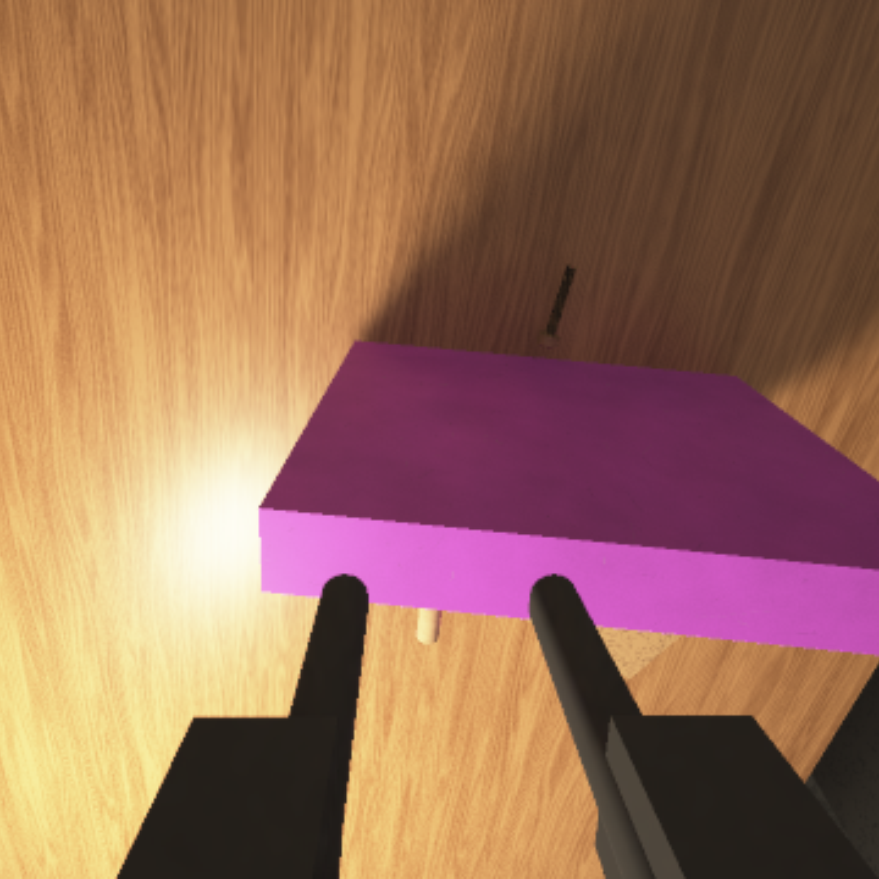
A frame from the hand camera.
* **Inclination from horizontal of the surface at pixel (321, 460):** 90 degrees
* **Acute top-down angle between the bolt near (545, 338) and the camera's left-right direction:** 77 degrees
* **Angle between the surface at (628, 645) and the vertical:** 90 degrees
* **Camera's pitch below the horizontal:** 65 degrees
